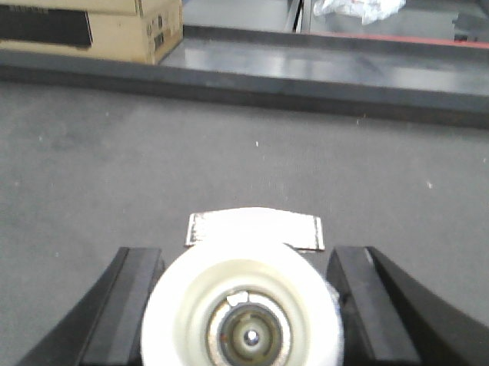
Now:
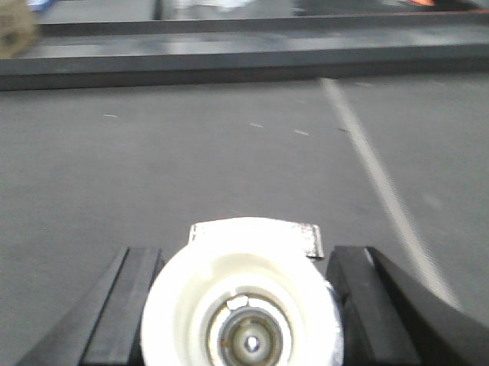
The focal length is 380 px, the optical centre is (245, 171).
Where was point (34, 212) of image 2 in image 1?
[47, 206]
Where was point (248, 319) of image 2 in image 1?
moved
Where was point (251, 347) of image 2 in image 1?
moved
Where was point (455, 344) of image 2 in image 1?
on the gripper
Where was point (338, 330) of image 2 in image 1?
on the gripper
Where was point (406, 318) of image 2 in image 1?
on the gripper
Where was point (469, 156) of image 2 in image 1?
out of view
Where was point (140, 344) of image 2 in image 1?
on the gripper
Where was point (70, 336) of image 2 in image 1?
on the gripper
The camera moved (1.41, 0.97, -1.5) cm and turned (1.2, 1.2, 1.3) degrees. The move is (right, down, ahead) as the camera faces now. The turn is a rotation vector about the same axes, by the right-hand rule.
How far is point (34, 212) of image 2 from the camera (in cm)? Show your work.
In image 1: (47, 206)
Lens distortion: small
Corrected for the turn = (47, 206) rotated by (-1.2, -1.2, -1.3) degrees = (37, 219)
Disparity in y = 219 - 212 = 7 px, too small to triangulate
Depth by eye: about 60.5 cm
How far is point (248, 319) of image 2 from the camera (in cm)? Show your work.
In image 1: it moved, so can't triangulate
Depth by eye: about 9.8 cm
